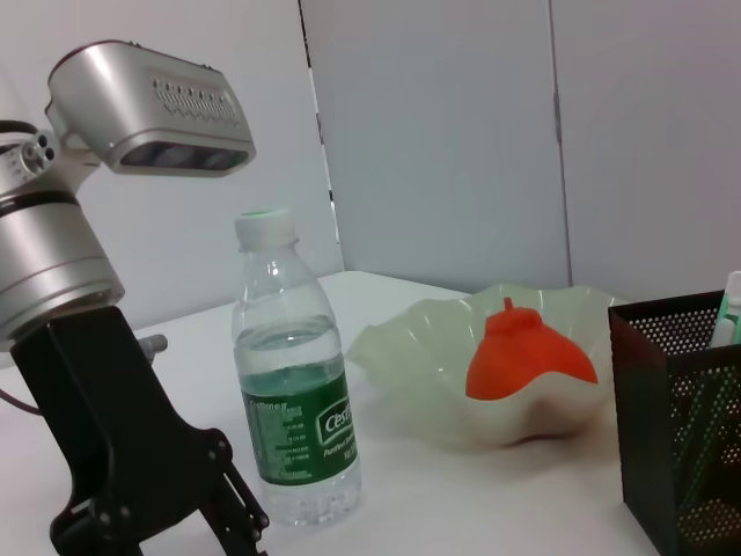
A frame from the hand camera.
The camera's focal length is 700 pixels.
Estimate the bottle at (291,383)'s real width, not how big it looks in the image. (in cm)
Approximately 5.8 centimetres.
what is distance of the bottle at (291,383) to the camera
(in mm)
Approximately 379 millimetres.
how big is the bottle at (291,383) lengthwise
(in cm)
Approximately 17.6 centimetres.
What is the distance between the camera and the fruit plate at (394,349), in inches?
Approximately 22.1 inches.
